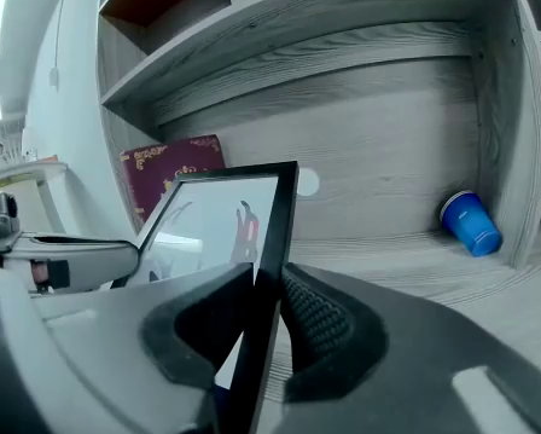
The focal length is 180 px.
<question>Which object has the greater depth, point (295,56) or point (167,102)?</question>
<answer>point (167,102)</answer>
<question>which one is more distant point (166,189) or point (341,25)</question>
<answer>point (166,189)</answer>
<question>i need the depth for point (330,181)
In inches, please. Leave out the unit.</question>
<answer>11.2</answer>
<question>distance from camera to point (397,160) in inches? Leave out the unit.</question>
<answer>9.1</answer>
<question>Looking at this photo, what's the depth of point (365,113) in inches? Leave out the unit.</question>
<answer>8.6</answer>
